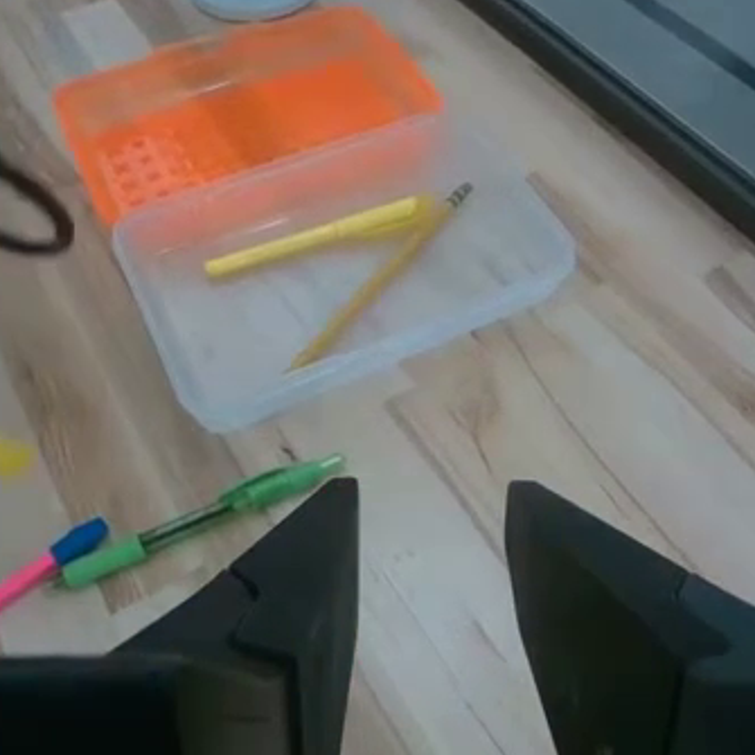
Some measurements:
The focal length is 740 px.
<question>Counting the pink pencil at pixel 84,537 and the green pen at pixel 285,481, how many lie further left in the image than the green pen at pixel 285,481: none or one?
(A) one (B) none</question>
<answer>(A)</answer>
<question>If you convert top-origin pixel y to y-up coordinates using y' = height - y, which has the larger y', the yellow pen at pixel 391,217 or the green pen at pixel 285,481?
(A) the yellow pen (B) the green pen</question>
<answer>(A)</answer>
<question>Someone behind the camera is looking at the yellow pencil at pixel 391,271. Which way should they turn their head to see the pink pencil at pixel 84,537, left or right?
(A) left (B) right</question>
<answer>(A)</answer>
